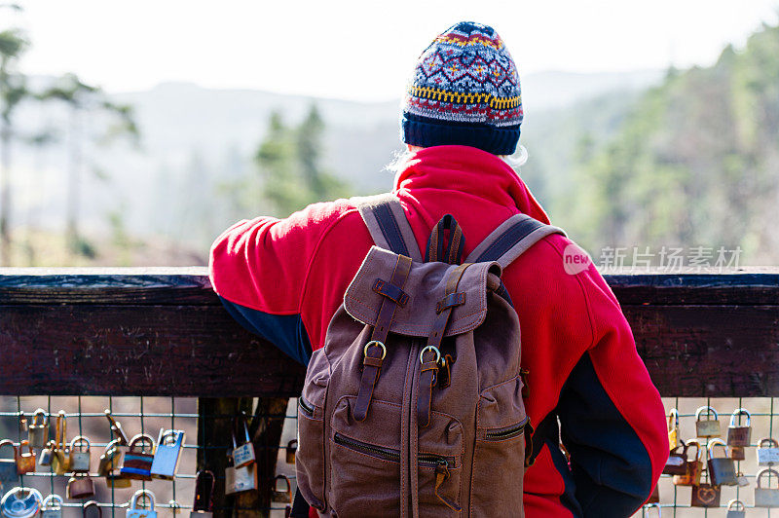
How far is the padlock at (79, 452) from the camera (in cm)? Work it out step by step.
Edge pixels: (80, 435), (79, 473)
Real size ≈ 11.2 cm
Apparent size = √((80 - 79)² + (473 - 435)²) = 38 px
Focal length ≈ 730 px
Depth = focal length · real size / apparent size = 730 · 11.2 / 38 = 215.2 cm
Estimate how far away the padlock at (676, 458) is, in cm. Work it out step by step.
Edge pixels: (683, 441), (670, 475)
Real size ≈ 10.8 cm
Apparent size = √((683 - 670)² + (475 - 441)²) = 36 px
Depth = focal length · real size / apparent size = 730 · 10.8 / 36 = 219.0 cm
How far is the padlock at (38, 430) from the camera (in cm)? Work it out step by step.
Edge pixels: (39, 408), (37, 447)
Real size ≈ 11.9 cm
Apparent size = √((39 - 37)² + (447 - 408)²) = 39 px
Depth = focal length · real size / apparent size = 730 · 11.9 / 39 = 222.7 cm
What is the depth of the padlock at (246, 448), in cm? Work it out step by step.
Edge pixels: (244, 419), (251, 463)
Real size ≈ 13.2 cm
Apparent size = √((251 - 244)² + (463 - 419)²) = 45 px
Depth = focal length · real size / apparent size = 730 · 13.2 / 45 = 214.1 cm
